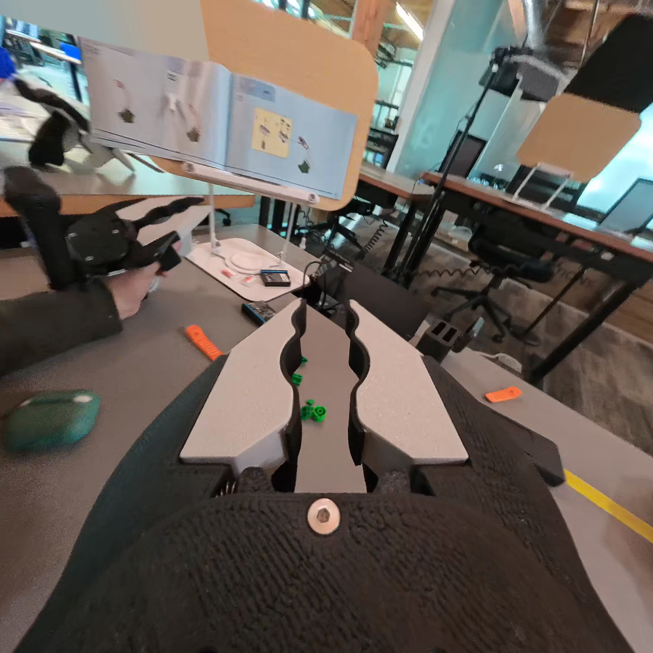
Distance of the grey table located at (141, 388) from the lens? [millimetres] 296 mm
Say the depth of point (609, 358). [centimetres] 230.1 cm
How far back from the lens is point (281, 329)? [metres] 0.109 m
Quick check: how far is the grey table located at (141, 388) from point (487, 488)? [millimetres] 336 mm
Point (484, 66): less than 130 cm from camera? No
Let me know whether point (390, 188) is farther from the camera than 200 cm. No
